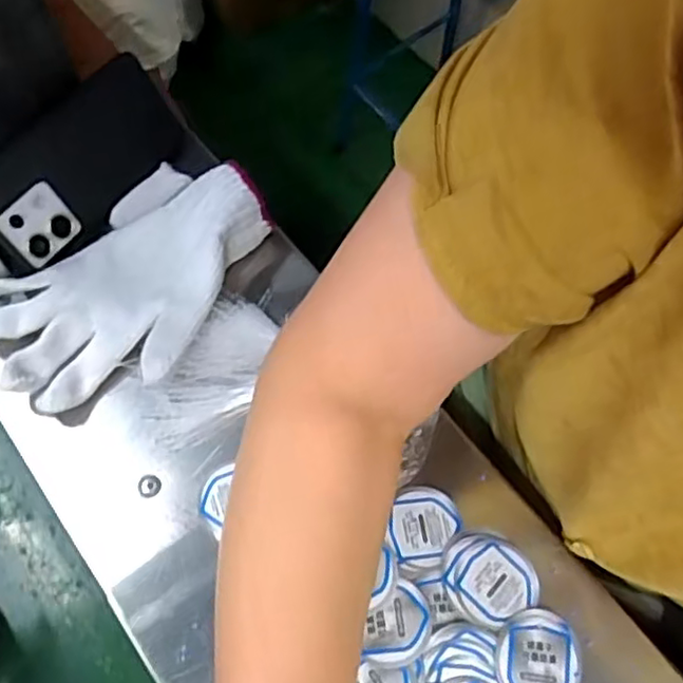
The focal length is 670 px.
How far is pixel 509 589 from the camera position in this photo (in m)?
0.377

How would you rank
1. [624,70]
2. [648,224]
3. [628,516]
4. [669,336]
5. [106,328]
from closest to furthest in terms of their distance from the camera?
[624,70] → [648,224] → [669,336] → [628,516] → [106,328]

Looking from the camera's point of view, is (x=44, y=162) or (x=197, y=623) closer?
(x=197, y=623)

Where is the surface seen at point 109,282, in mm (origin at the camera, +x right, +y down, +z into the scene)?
(-161, -39, 462)

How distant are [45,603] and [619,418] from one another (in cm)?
34.9

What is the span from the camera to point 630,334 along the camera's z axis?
0.266 metres

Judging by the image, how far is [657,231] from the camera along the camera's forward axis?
0.210 meters

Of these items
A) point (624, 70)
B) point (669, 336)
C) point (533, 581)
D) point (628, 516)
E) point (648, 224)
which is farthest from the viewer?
point (533, 581)

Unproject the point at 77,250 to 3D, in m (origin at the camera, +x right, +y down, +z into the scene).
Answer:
(-0.194, -0.065, 0.491)

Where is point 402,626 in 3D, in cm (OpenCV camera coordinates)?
(3.4, 16.0, 36.4)

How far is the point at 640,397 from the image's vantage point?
0.273 meters

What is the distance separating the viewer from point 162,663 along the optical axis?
36.4cm

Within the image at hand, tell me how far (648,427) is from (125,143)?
410 millimetres

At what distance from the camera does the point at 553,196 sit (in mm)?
210

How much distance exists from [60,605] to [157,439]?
0.389 ft

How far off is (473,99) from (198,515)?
0.285 m

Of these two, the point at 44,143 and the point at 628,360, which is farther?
the point at 44,143

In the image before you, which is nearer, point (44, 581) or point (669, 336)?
point (669, 336)

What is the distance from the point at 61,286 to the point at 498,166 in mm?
345

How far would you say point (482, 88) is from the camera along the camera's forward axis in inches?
8.71

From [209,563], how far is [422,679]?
13.8 cm

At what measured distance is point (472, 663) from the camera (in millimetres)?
359

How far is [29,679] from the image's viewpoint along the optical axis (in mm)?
384
